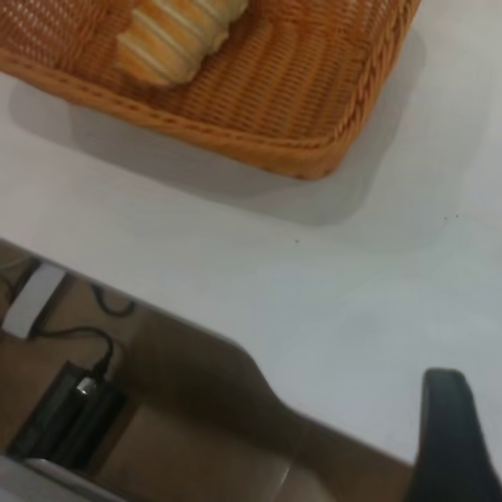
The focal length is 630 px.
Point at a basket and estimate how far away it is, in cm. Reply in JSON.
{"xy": [282, 101], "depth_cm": 48.2}
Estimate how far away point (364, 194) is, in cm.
47.0
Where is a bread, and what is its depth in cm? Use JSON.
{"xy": [165, 42], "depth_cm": 45.5}
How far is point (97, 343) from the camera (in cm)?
127.5
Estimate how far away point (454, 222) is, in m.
0.46
